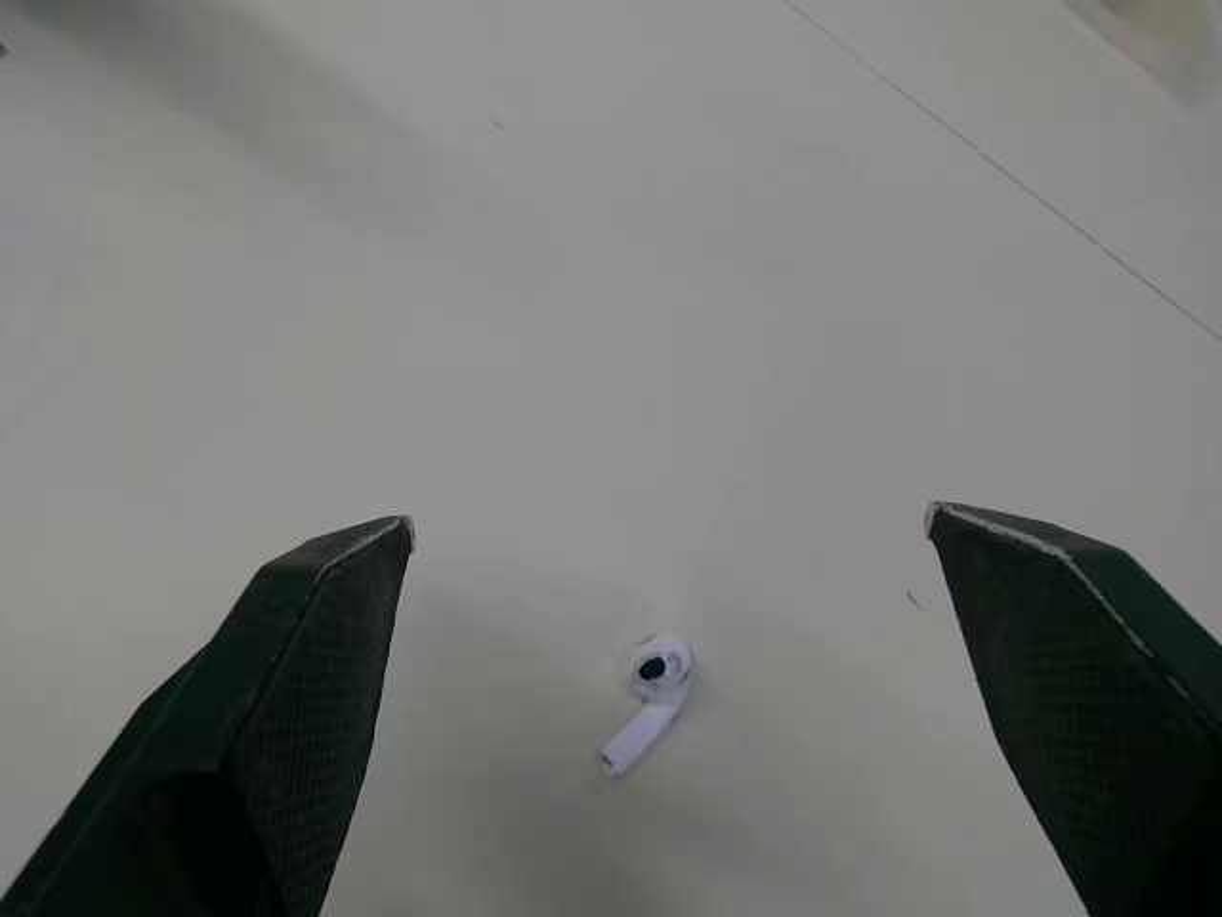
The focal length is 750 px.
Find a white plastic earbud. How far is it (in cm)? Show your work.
Location: (659, 667)
Edges: (637, 758), (665, 638)
Size in the image = √((665 − 637)² + (758 − 638)²) = 123 px
Real size ≈ 2.5 cm
Depth = focal length × real size / size in the image = 750 × 2.5 / 123 = 15.2 cm
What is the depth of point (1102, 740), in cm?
6.8
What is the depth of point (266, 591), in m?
0.071
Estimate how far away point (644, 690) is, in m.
0.153
